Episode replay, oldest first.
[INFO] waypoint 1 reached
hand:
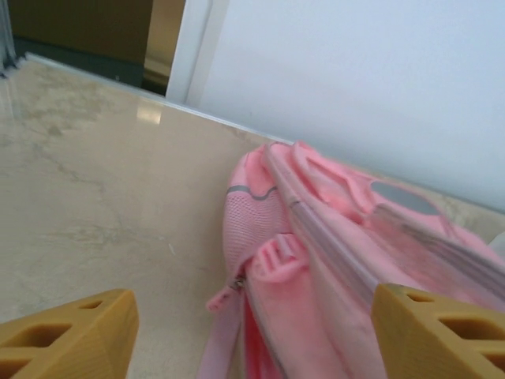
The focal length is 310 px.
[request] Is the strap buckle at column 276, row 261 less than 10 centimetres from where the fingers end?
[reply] No.
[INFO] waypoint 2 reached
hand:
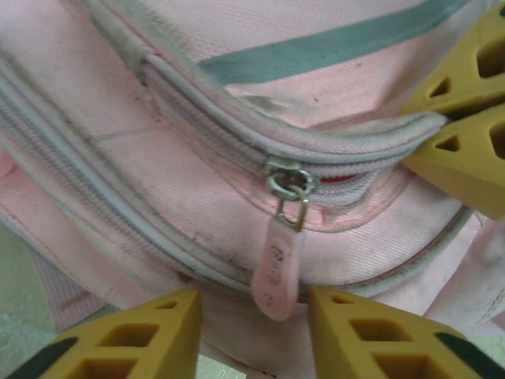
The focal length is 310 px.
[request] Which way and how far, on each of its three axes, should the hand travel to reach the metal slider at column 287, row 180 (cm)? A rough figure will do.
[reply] 1 centimetre right; 4 centimetres up; 0 centimetres forward.
